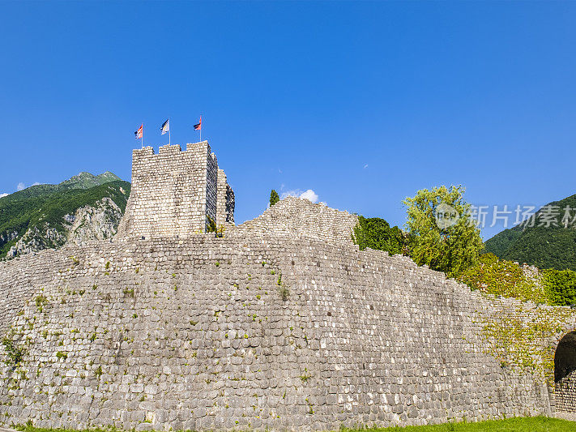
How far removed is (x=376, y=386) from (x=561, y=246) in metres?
59.6

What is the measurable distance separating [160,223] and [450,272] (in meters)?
21.1

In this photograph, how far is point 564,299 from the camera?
1086 inches

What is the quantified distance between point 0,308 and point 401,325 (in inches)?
704

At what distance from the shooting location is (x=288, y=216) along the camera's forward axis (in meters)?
27.8

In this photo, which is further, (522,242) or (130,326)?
(522,242)

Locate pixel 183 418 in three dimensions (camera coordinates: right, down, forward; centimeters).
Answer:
(-332, 645, 1262)

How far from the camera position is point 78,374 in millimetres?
13879

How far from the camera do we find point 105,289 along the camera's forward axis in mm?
15339

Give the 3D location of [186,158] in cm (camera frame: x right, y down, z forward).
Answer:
(-686, -389, 2688)

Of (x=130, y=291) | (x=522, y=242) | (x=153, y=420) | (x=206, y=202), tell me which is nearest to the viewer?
(x=153, y=420)

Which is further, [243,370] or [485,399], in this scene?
[485,399]

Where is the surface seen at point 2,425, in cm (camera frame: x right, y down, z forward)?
(-1025, 753, 1427)

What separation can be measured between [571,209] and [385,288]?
76100 millimetres

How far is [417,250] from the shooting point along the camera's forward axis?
96.0 feet

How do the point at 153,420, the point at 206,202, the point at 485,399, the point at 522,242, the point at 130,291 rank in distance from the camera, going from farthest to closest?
the point at 522,242, the point at 206,202, the point at 485,399, the point at 130,291, the point at 153,420

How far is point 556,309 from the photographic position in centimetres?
2264

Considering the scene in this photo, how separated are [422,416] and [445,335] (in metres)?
4.04

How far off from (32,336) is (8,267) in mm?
5282

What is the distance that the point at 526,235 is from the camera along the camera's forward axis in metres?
68.5

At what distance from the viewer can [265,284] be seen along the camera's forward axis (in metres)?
15.2

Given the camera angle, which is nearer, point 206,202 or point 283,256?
point 283,256

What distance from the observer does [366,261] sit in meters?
17.6
